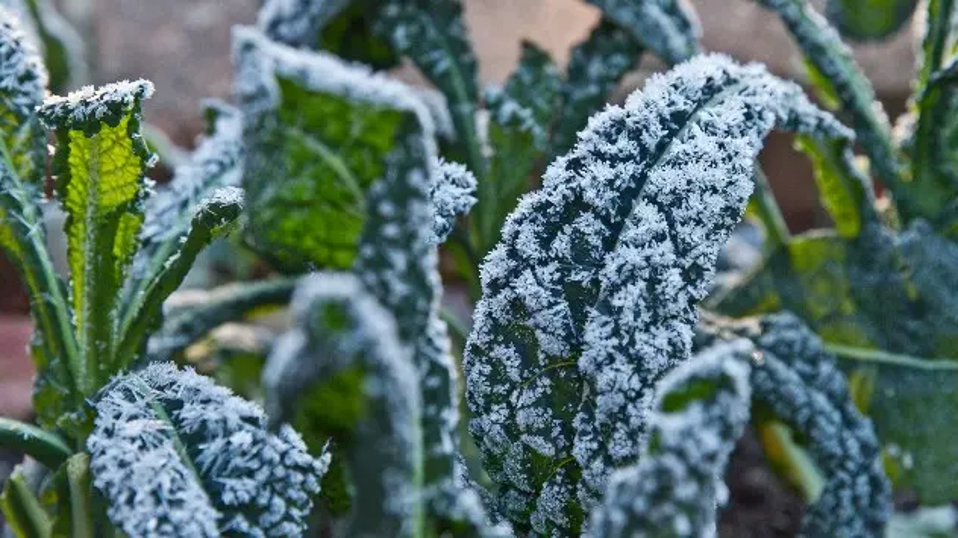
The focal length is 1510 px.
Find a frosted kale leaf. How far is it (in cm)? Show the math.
Position in the image: (100, 208)
Opposite edges: (88, 393), (103, 87)
Apparent size = √((103 − 88)² + (393 − 87)²) = 306 px
Real size ≈ 11.0 cm
Distance from the camera = focal length × real size ÷ apparent size = 1510 × 11.0 ÷ 306 = 54.3 cm
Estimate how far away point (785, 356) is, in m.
0.658
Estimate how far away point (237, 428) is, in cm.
48.9
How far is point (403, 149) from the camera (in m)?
0.405
